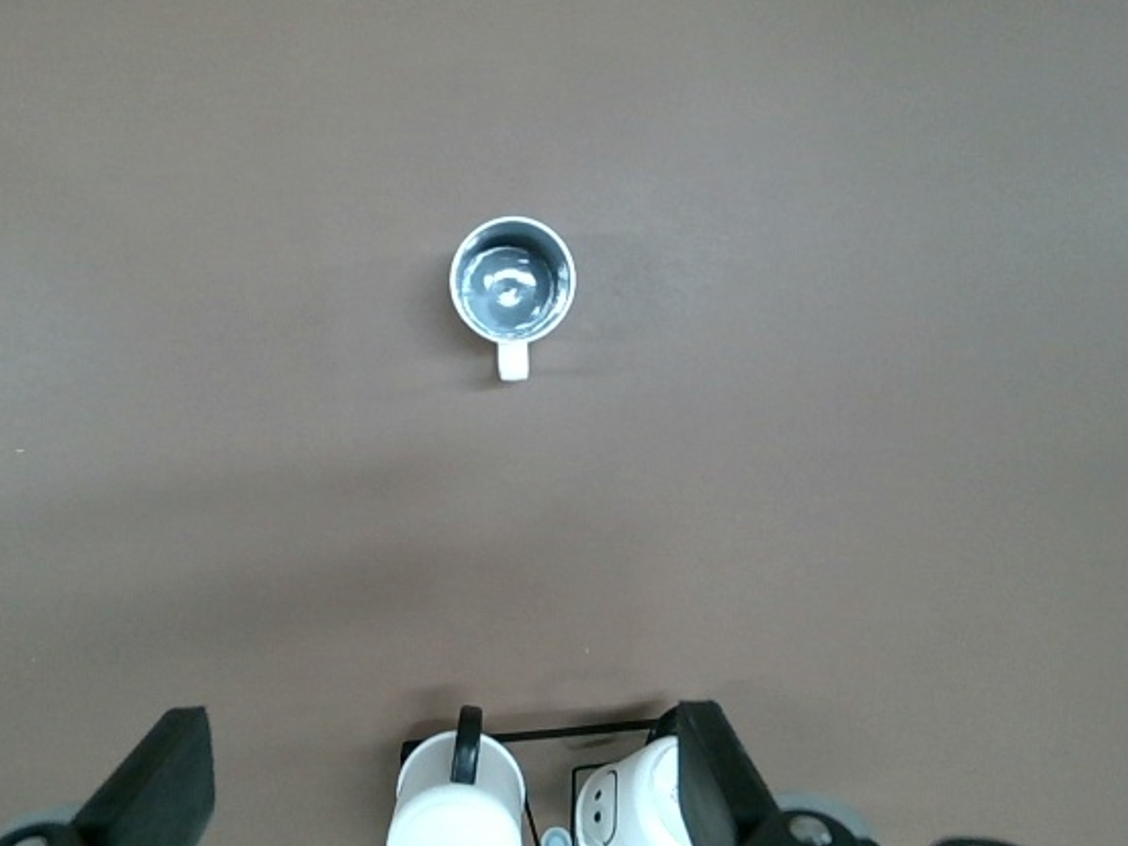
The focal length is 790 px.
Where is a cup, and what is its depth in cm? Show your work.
Position in the image: (454, 834)
Edge pixels: (394, 809), (519, 814)
Size in pixels = sqrt((519 - 394)^2 + (814 - 809)^2) = 125 px
Physical size ≈ 8.1 cm
Distance = focal length * physical size / size in pixels = 790 * 8.1 / 125 = 51.2 cm
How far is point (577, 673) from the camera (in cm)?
64.6
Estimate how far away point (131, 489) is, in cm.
62.5
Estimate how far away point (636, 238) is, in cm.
60.5
